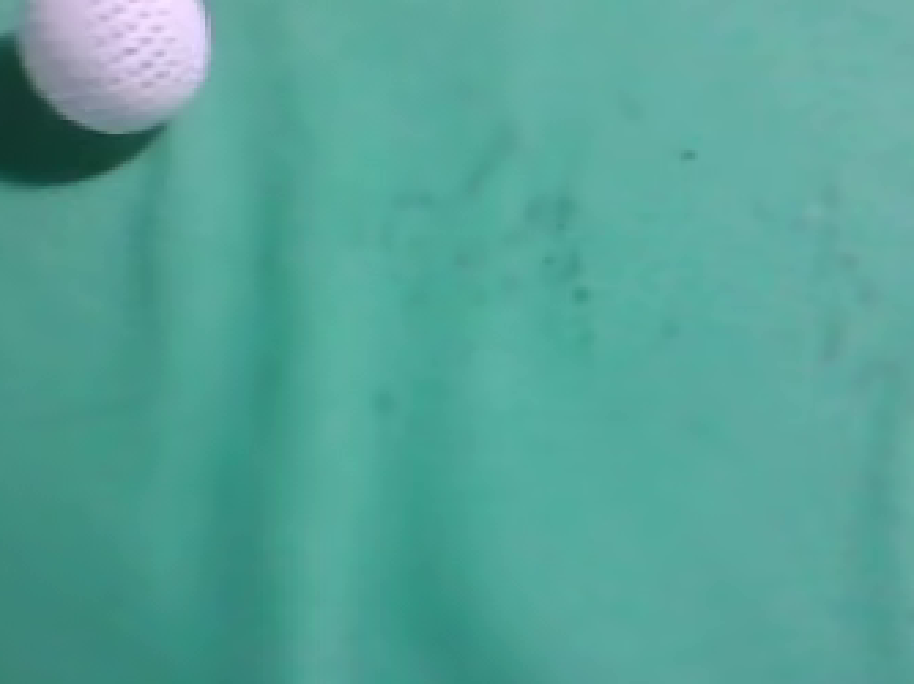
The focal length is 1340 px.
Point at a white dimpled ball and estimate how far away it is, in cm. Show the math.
Location: (113, 36)
Edge pixels: (28, 13), (207, 63)
Apparent size = √((207 − 28)² + (63 − 13)²) = 186 px
Actual size ≈ 3.8 cm
Depth = focal length × actual size / apparent size = 1340 × 3.8 / 186 = 27.4 cm
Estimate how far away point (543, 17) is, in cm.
32.4
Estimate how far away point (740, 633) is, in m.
0.280
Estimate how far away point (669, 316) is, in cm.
30.2
